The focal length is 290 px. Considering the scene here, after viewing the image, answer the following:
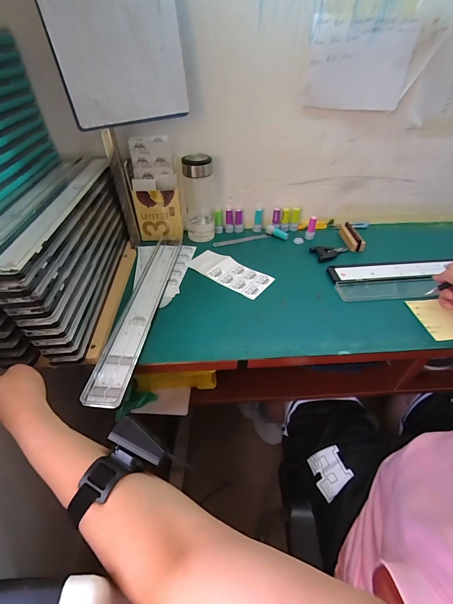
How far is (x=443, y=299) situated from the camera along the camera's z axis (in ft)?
1.849

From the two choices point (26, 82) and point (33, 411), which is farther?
point (26, 82)

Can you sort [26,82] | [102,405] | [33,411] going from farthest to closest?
1. [26,82]
2. [102,405]
3. [33,411]

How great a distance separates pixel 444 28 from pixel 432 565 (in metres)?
0.851

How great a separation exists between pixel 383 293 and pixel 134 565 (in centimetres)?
58.7

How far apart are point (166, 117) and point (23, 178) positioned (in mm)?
294

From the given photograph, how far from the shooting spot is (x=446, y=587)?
14.3 cm

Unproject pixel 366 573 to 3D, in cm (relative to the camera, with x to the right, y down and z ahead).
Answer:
(17.8, 34.5, 37.0)

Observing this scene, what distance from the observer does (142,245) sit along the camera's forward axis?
75.0 cm

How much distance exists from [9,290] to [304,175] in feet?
2.147

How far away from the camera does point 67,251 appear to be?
0.463m

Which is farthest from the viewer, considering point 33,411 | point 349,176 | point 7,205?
point 349,176

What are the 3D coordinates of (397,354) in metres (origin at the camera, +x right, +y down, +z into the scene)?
(0.293, 0.090, 0.497)

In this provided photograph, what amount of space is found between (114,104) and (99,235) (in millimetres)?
237

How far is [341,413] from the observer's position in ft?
1.930

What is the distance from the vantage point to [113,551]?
0.262m

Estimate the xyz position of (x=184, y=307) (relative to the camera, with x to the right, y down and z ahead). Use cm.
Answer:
(-8.4, 1.0, 57.6)

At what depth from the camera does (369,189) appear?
0.749 metres

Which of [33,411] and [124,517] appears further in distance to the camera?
[33,411]

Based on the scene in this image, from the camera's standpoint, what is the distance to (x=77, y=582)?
0.790ft

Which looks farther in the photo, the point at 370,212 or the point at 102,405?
the point at 370,212

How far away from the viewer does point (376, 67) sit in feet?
1.973

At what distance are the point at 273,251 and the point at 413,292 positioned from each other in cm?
31.1
